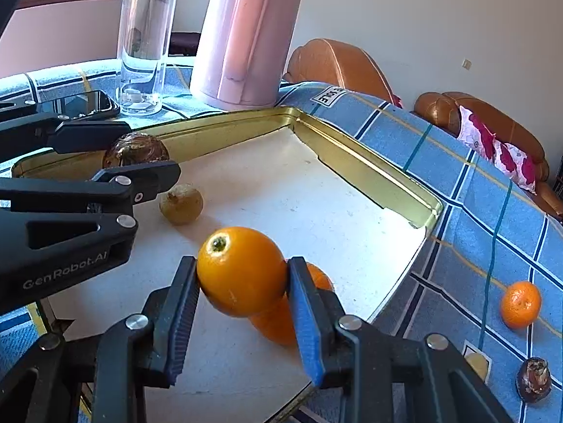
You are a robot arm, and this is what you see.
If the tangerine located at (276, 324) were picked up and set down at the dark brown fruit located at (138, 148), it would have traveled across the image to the left.
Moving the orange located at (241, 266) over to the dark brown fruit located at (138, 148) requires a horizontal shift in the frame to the left.
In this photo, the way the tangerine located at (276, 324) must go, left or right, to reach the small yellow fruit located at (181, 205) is left.
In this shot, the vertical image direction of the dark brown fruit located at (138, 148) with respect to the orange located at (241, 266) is up.
